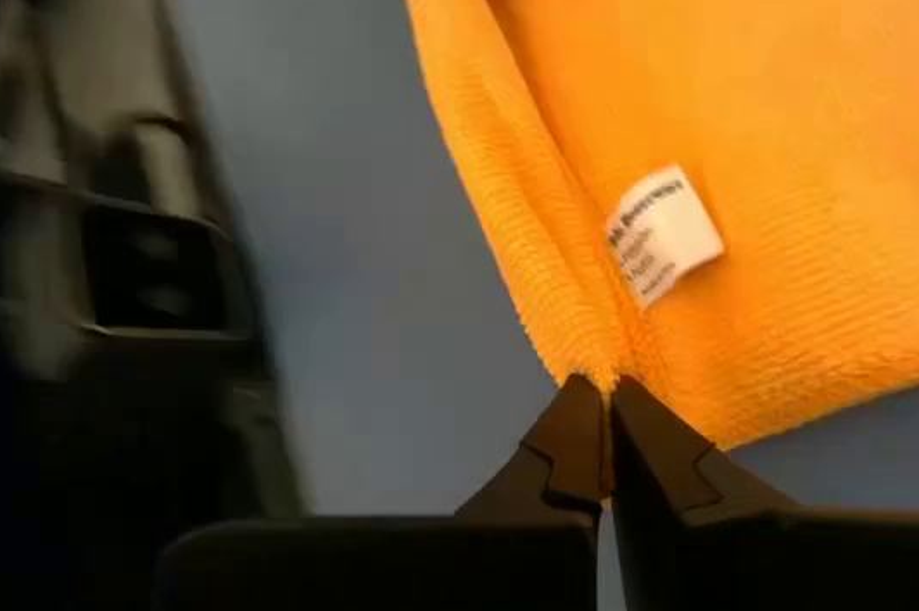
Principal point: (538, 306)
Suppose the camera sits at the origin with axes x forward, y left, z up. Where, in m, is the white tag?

(0.120, -0.027, 0.015)

